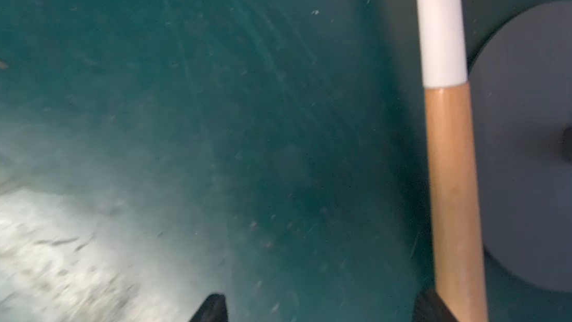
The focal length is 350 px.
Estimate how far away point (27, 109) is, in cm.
13.6
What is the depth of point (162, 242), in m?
0.146
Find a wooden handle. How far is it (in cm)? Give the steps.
Pixel: (459, 268)
Edge pixels: (432, 224), (480, 220)
Apparent span = √((480 - 432)² + (224 - 220)²) = 48 px
Actual span ≈ 1.8 cm
Depth = focal length × actual span / apparent span = 350 × 1.8 / 48 = 13.1 cm
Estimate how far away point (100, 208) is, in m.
0.141
